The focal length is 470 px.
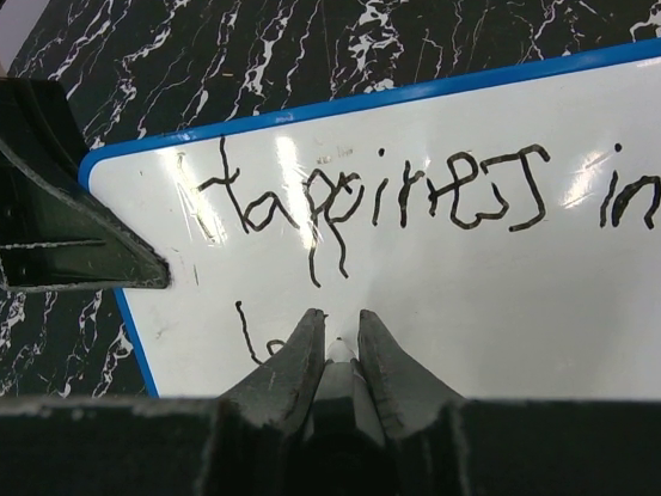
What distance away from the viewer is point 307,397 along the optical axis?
0.276 feet

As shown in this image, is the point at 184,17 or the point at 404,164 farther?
the point at 184,17

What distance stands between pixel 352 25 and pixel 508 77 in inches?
11.72

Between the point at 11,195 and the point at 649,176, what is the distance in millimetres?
273

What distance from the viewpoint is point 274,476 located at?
5.0 cm

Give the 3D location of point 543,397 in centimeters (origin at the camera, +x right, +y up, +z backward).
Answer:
(8.8, -6.2, -18.8)

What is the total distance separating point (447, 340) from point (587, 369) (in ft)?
0.183

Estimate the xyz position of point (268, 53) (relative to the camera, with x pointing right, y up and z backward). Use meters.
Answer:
(-0.058, 0.184, -0.450)

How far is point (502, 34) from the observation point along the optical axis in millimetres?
360

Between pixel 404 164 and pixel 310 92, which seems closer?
pixel 404 164

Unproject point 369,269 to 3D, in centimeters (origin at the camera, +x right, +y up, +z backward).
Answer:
(1.7, -0.9, -20.1)

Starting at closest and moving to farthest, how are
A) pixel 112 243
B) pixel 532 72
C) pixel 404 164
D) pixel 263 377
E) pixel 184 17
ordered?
1. pixel 263 377
2. pixel 532 72
3. pixel 404 164
4. pixel 112 243
5. pixel 184 17

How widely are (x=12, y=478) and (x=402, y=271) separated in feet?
0.564

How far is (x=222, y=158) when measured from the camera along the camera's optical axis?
208mm

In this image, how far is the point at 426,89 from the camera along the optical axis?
174mm

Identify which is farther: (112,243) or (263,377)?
(112,243)

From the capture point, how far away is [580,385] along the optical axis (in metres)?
0.182

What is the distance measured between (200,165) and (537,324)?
15.9cm

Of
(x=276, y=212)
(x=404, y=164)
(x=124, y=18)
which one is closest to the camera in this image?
(x=404, y=164)

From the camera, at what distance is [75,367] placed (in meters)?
0.390

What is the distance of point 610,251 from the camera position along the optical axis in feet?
0.548

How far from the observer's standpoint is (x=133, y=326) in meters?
0.257

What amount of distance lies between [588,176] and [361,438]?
0.465ft
